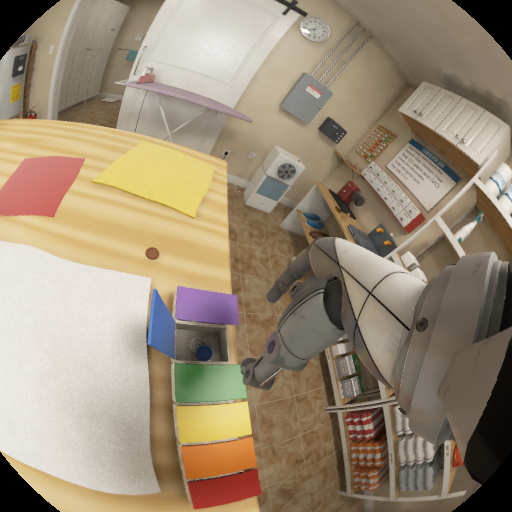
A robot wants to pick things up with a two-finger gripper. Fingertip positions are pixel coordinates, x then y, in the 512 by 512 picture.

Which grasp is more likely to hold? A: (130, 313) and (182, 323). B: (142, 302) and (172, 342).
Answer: A

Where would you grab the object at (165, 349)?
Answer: [[159, 364], [164, 294]]

